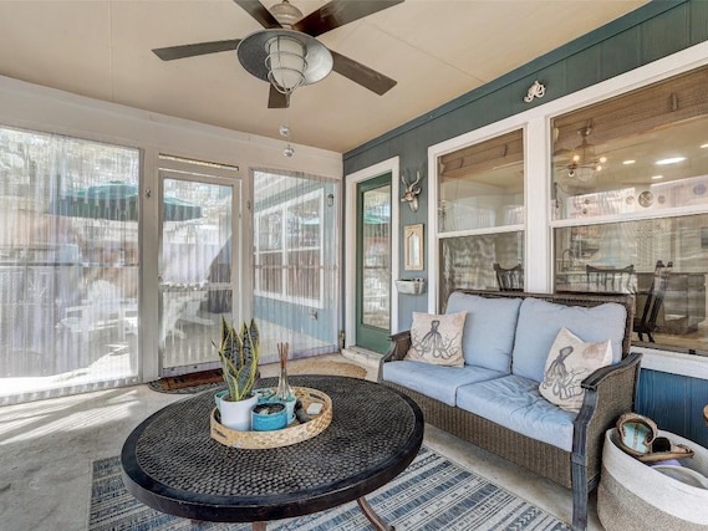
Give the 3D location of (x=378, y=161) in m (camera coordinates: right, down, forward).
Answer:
(0.33, -1.34, 4.53)

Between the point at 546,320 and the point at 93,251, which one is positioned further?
the point at 93,251

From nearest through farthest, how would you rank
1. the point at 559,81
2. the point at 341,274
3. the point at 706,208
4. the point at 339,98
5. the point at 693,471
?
the point at 693,471 → the point at 706,208 → the point at 559,81 → the point at 339,98 → the point at 341,274

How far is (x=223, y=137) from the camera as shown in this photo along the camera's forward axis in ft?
14.0

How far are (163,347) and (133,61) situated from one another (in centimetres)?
276

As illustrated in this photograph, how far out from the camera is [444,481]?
1.99 metres

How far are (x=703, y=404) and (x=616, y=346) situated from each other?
0.63 metres

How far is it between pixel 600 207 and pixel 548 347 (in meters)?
1.12

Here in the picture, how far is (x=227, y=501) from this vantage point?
1036 mm

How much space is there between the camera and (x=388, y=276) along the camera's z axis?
4.46 meters

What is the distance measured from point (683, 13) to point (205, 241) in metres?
4.45

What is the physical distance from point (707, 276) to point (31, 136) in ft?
17.5

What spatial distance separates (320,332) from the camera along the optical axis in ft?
16.2

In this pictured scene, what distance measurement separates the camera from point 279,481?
3.69 ft

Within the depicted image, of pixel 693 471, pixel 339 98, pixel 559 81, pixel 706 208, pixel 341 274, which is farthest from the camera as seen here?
pixel 341 274

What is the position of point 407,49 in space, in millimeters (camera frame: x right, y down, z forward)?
(411, -1637, 2657)

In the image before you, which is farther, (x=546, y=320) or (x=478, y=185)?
(x=478, y=185)

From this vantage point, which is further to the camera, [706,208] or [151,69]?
[151,69]

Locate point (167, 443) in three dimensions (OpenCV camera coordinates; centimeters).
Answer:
(-71, 68, 138)

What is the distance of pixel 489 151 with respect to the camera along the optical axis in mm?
3270

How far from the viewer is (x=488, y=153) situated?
129 inches

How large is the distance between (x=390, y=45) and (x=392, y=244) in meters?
2.21

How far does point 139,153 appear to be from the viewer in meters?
3.81
